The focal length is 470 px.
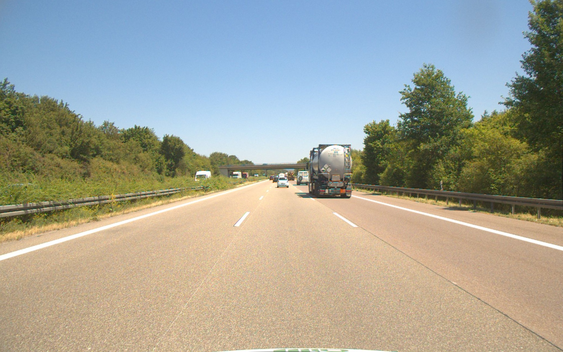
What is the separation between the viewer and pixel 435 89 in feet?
138

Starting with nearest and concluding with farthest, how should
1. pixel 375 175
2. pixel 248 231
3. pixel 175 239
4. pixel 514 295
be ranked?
1. pixel 514 295
2. pixel 175 239
3. pixel 248 231
4. pixel 375 175

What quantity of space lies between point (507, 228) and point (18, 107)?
6315 cm

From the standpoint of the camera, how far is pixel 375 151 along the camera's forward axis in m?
61.4

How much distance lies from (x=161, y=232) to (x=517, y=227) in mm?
10710

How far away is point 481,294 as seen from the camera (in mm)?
6271

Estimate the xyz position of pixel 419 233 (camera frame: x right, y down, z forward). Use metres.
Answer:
(3.62, 1.57, 12.89)

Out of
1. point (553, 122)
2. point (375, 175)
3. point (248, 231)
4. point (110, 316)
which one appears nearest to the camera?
point (110, 316)

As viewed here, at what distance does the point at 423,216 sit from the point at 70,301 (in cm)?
1525

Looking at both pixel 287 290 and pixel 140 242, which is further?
pixel 140 242

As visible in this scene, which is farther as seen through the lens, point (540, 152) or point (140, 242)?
point (540, 152)

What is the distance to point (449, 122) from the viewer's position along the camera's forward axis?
4028cm

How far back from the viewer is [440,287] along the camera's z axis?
6729mm

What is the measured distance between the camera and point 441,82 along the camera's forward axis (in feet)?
140

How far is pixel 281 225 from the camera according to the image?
15.1 metres

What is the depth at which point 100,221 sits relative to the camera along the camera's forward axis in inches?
664

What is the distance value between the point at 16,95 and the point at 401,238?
2648 inches

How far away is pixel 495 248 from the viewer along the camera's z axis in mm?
10274

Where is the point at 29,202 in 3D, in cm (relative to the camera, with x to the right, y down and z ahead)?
(-763, 84, 1407)

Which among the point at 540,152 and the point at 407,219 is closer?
the point at 407,219

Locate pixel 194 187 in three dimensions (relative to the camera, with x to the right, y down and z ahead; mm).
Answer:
(-7684, 1129, 39864)

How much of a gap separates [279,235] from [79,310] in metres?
7.44

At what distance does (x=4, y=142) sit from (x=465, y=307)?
60.1 metres
